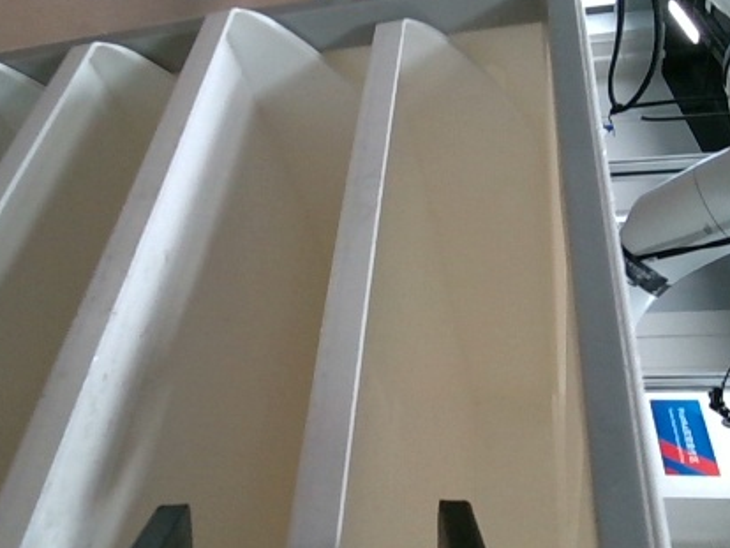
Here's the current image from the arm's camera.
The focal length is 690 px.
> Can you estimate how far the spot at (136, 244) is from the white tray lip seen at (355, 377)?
7.9 cm.
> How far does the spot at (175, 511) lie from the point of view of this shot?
15.4 cm.
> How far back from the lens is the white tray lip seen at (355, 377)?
17.0 cm.
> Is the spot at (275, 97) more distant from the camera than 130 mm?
Yes.
